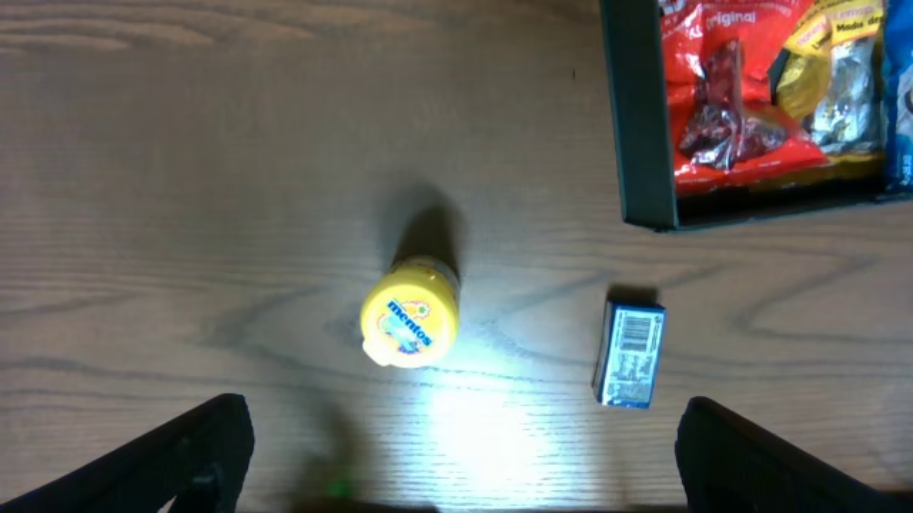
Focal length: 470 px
[request] Once the photo is flipped left to right, which side of the frame holds the red snack packet @ (739, 141), right or left?
[reply] left
[request] Turn this picture through a half turn: is the red snack packet @ (739, 141) then on the right or left of it?
[reply] left
